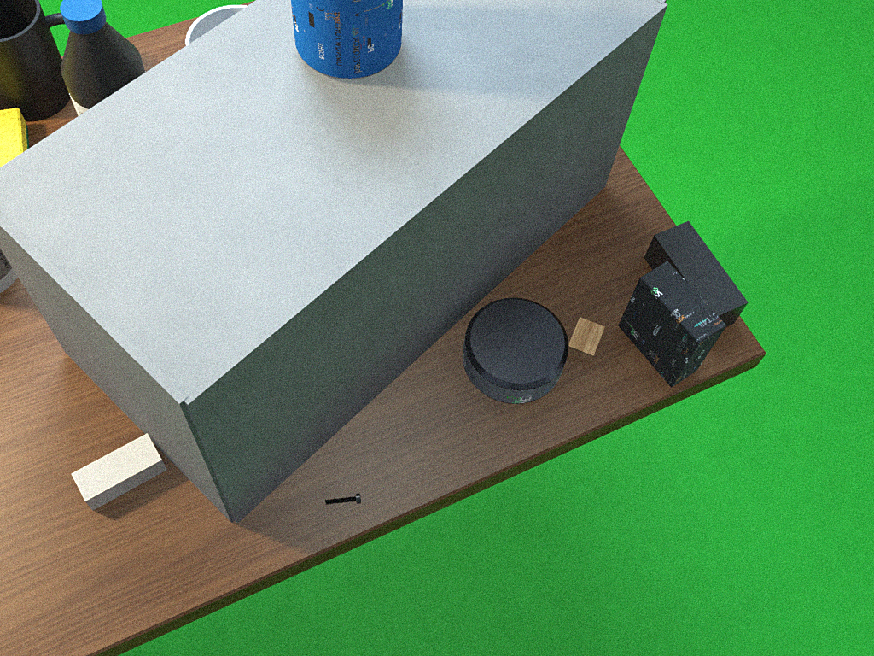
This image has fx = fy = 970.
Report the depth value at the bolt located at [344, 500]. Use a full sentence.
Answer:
The bolt located at [344, 500] appears at a camera distance of 74.3 centimetres.
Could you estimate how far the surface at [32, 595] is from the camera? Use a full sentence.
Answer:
The camera is separated from the surface at [32, 595] by 70.2 centimetres.
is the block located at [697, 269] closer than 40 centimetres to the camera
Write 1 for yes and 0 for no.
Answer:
0
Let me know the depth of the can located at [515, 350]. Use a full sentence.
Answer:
The distance between the lens and the can located at [515, 350] is 78.0 centimetres.
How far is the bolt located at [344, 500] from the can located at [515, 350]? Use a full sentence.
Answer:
The estimated distance from the can located at [515, 350] to the bolt located at [344, 500] is 18.0 centimetres.
